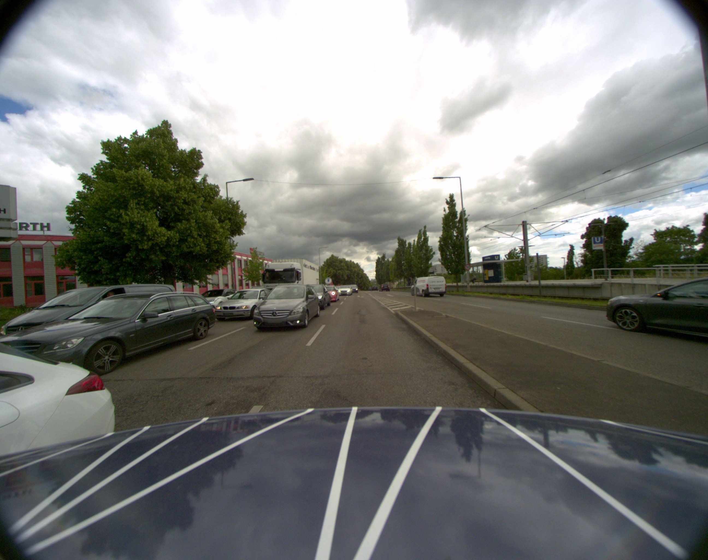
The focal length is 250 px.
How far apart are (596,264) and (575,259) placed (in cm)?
852

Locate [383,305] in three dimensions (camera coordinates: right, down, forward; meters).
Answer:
(1.90, 1.53, 16.93)

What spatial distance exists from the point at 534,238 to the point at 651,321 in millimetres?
23866

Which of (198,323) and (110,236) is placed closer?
(198,323)

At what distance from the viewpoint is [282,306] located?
8416 millimetres

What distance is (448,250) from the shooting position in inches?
1015

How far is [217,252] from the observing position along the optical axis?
16096 mm

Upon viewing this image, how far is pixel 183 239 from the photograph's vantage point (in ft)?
46.9

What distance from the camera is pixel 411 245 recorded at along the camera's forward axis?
42.5 meters

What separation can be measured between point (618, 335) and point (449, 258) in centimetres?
1949

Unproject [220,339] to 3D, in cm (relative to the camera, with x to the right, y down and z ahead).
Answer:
(-425, 179, 780)

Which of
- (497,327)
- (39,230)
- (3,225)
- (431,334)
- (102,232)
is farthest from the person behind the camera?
(39,230)

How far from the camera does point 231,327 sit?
10263 mm

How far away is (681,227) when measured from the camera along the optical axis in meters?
52.5

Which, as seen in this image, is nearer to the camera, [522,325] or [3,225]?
[522,325]

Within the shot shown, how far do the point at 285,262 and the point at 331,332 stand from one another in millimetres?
13305

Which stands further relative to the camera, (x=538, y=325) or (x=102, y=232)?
(x=102, y=232)

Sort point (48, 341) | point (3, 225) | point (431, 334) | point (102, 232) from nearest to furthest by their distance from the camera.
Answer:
point (48, 341) < point (431, 334) < point (102, 232) < point (3, 225)

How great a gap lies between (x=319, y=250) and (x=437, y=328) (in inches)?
2238

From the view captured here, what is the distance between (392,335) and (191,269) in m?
16.1

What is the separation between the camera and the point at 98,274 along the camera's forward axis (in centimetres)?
1398

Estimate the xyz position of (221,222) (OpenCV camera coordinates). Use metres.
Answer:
(-9.61, -4.33, 17.81)

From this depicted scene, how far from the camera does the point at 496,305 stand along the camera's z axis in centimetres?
1449
